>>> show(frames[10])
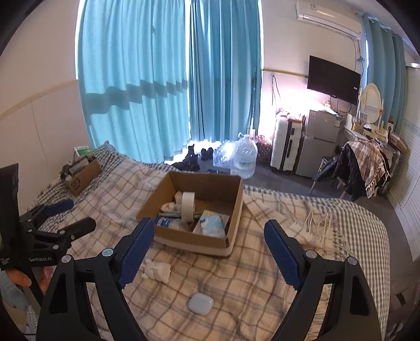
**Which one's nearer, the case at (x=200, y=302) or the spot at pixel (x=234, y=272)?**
the case at (x=200, y=302)

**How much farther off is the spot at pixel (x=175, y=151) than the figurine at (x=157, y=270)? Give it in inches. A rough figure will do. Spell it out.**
sixty-eight inches

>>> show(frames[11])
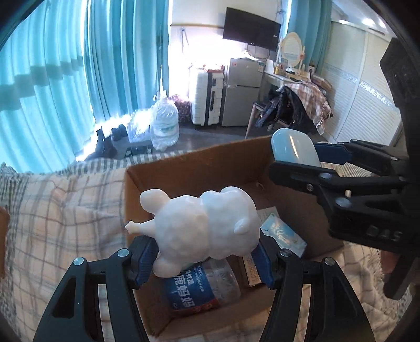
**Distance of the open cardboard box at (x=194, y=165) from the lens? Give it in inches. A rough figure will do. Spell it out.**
nine inches

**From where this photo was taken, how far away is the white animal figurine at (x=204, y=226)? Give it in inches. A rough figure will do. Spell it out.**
three inches

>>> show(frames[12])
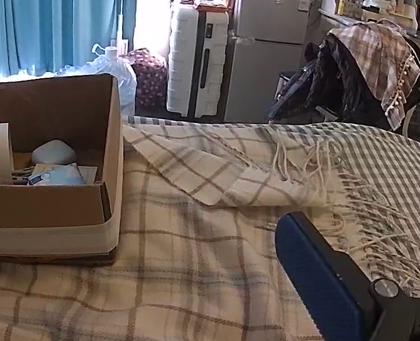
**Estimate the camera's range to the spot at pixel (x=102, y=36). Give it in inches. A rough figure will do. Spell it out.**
eighty-two inches

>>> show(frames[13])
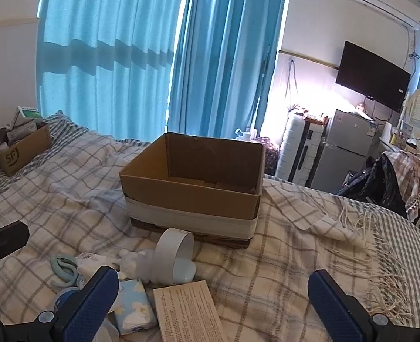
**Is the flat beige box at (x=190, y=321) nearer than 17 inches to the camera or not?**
yes

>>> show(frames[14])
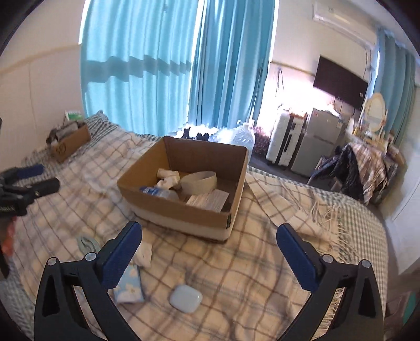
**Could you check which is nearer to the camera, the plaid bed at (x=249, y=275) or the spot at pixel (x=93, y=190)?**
the plaid bed at (x=249, y=275)

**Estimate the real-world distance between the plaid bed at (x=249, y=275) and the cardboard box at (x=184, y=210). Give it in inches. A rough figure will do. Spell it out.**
seven inches

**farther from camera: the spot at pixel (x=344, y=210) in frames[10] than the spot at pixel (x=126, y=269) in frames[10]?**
yes

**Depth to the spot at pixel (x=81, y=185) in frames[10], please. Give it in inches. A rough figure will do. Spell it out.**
twenty-four inches

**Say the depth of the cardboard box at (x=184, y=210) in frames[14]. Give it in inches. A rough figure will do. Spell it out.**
ten inches

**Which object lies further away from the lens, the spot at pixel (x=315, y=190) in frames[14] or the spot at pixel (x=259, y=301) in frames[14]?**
the spot at pixel (x=315, y=190) in frames[14]

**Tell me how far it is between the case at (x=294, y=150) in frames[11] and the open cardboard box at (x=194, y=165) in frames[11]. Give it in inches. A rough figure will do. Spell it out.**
five inches

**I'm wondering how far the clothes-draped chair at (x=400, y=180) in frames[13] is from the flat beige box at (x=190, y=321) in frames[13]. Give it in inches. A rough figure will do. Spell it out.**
forty-nine inches

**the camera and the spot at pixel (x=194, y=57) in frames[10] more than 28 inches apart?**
yes

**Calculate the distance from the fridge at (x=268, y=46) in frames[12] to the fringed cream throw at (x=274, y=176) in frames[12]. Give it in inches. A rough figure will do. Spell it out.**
sixty inches

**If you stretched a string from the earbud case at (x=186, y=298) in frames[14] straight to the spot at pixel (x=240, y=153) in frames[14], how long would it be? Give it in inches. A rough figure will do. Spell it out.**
thirteen inches

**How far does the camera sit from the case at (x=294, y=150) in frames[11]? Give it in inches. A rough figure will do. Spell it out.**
four inches

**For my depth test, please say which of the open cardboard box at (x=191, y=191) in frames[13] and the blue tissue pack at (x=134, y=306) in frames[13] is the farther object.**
the open cardboard box

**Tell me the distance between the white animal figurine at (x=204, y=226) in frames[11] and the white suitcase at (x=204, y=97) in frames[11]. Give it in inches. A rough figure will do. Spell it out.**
sixty-four inches

